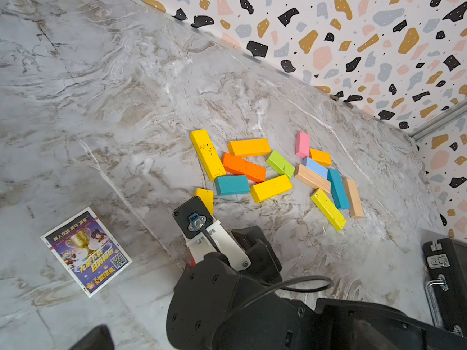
**Relative to my fingertips, how far to the side is the printed card? Answer in a sentence.**
The horizontal offset in the image from the tool tip to the printed card is 17.5 centimeters to the left.

**how far do I still have to push forward to be even with the printed card
Answer in a sentence.**
The printed card lies ahead of the gripper tips, along the gripper axis, by 17.5 centimeters.

